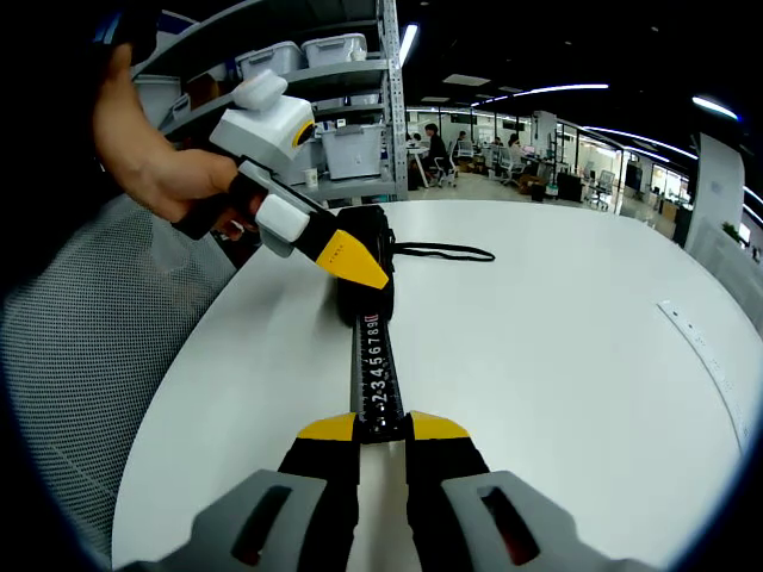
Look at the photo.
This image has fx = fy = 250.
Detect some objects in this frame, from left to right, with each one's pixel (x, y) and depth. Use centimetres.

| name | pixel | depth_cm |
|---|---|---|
| white paper cup | [311, 180] | 103.5 |
| clear plastic storage bin | [311, 154] | 108.0 |
| gray metal shelf | [328, 190] | 97.7 |
| clear plastic storage bin | [352, 150] | 103.5 |
| clear plastic storage bin | [368, 99] | 165.7 |
| office chair | [446, 168] | 413.4 |
| office chair | [464, 148] | 519.4 |
| office chair | [510, 169] | 425.1 |

